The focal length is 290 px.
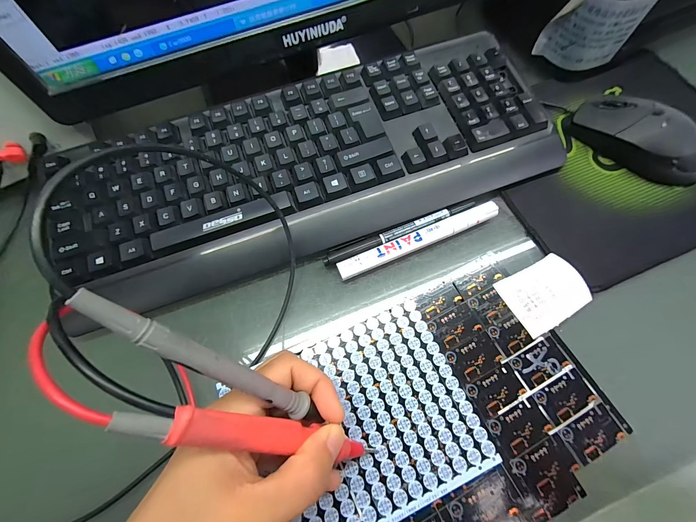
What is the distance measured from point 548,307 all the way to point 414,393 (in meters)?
0.115

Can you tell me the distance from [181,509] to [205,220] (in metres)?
0.181

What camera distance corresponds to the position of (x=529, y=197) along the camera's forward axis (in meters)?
0.262

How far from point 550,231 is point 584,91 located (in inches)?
6.87

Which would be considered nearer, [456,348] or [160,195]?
[456,348]

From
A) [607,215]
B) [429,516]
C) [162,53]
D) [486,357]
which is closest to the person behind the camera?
[429,516]

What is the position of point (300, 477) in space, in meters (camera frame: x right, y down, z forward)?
(-0.022, 0.098, 0.133)

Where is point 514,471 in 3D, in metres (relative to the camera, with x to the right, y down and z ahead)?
(0.102, 0.129, 0.181)

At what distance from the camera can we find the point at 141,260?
0.233 meters

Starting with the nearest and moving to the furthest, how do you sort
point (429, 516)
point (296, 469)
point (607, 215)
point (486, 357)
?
point (296, 469), point (429, 516), point (486, 357), point (607, 215)

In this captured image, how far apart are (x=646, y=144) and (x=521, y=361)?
21.6 cm

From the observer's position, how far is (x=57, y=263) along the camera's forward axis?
22.6 cm

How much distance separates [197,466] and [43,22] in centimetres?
70.9

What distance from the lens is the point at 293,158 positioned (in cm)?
24.9

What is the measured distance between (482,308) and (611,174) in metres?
0.187

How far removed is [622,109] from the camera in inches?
10.19

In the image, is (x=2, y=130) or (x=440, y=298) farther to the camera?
(x=2, y=130)

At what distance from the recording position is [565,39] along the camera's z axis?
0.282 m

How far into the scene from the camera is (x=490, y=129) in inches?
10.01

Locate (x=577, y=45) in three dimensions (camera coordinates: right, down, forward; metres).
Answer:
(0.218, -0.205, 0.279)

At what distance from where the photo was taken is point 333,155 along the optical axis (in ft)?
0.820

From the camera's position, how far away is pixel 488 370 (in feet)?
0.665

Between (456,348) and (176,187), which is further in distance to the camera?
(176,187)
